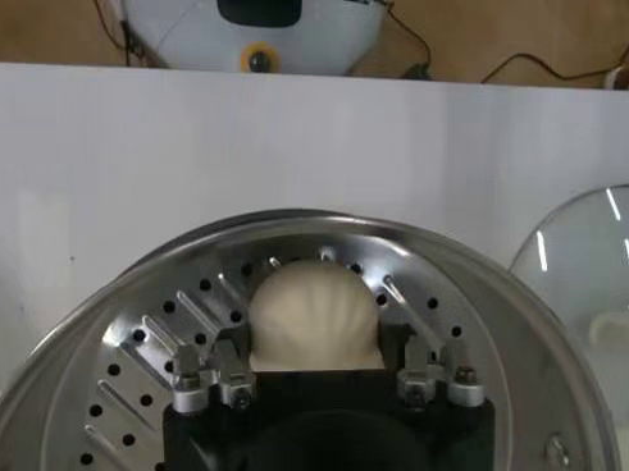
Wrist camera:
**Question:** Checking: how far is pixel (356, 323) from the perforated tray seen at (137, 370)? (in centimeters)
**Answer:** 12.4 centimeters

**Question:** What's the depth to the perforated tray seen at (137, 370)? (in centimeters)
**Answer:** 23.0 centimeters

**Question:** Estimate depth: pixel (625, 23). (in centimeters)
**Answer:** 131.2 centimeters

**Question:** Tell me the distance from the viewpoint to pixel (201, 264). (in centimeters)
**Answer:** 23.0 centimeters

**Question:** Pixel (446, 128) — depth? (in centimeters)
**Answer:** 41.7 centimeters

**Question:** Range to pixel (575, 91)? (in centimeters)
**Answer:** 44.2 centimeters

